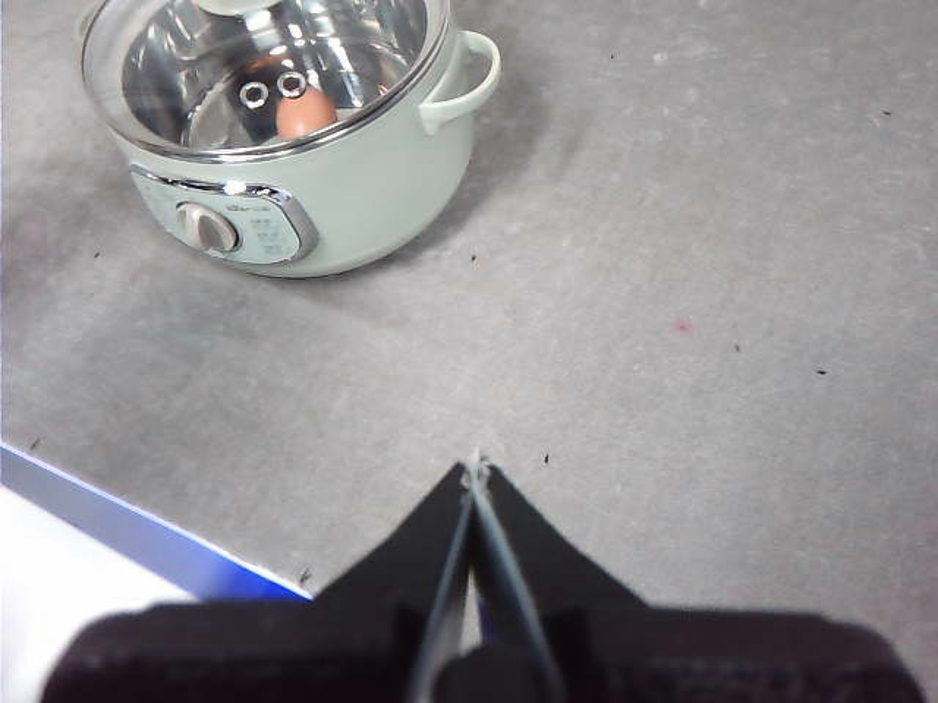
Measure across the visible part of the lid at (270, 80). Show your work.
Physical span: about 20.8 cm
Opposite edges: (85, 80), (412, 80)
Span in the image = 412 - 85 = 327 px
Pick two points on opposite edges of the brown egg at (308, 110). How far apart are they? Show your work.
Physical span: about 4.4 cm
Opposite edges: (277, 124), (331, 100)
Span in the image = sqrt((331 - 277)^2 + (124 - 100)^2) = 59 px
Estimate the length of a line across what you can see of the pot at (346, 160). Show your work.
Physical span: about 21.9 cm
Opposite edges: (116, 138), (472, 138)
Span in the image = 472 - 116 = 356 px
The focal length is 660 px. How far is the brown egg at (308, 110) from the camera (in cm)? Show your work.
Depth = focal length * physical span / span in the image = 660 * 4.4 / 59 = 49.2 cm
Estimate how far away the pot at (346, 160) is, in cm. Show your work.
Depth = focal length * physical span / span in the image = 660 * 21.9 / 356 = 40.6 cm
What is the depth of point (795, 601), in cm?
36.3
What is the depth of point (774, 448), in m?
0.40
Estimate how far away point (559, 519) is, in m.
0.40
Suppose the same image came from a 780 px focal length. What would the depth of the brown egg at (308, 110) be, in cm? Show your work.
Depth = focal length * physical span / span in the image = 780 * 4.4 / 59 = 58.2 cm
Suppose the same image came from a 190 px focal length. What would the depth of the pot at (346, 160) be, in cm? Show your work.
Depth = focal length * physical span / span in the image = 190 * 21.9 / 356 = 11.7 cm
